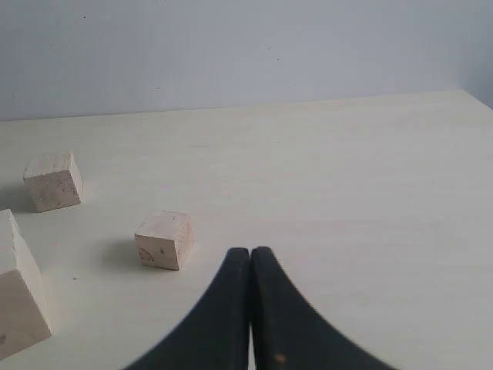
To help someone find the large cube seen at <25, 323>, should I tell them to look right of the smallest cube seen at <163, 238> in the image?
no
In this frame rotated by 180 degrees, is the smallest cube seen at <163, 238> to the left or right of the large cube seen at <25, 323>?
left
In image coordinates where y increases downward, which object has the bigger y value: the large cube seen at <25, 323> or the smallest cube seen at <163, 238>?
the large cube
